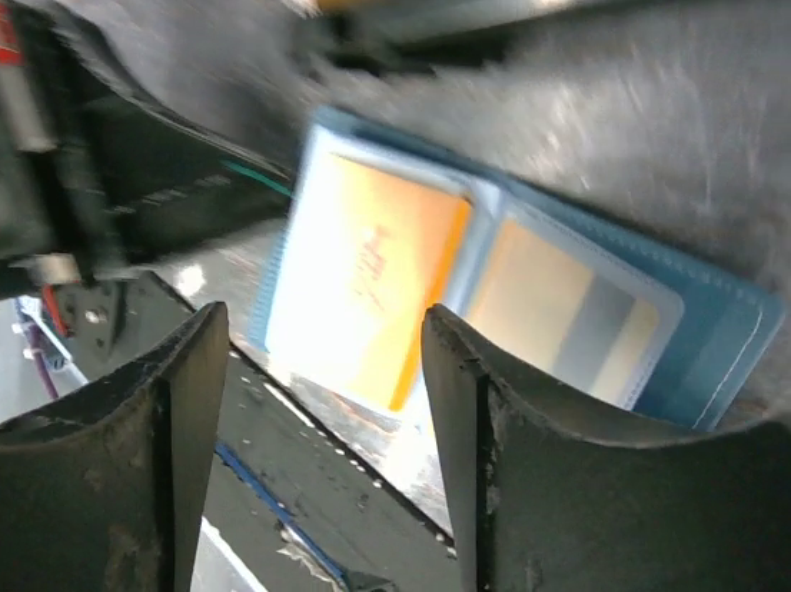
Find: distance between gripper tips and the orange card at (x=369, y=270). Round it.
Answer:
6 centimeters.
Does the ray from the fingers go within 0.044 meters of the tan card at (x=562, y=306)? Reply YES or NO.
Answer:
NO.
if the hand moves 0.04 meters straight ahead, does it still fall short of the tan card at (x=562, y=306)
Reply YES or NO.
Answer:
NO.
